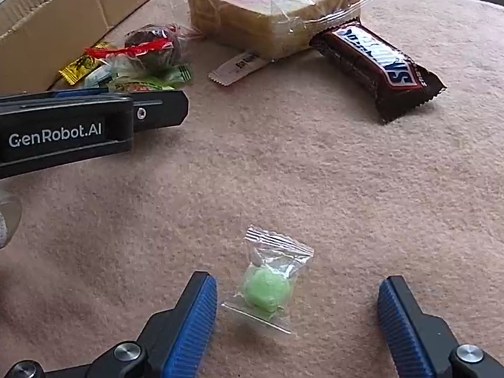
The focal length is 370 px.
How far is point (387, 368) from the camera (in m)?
0.108
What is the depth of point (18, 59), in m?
0.196
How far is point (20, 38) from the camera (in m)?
0.191
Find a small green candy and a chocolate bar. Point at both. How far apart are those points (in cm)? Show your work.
Small green candy: pixel (266, 289), depth ≈ 11.8 cm
Chocolate bar: pixel (398, 83), depth ≈ 17.7 cm
Difference across the image ≈ 10.7 cm
Depth difference = 17.7 − 11.8 = 5.9 cm
Distance = √(difference across the image² + depth difference²) = √(10.7² + 5.9²) = 12.2 cm
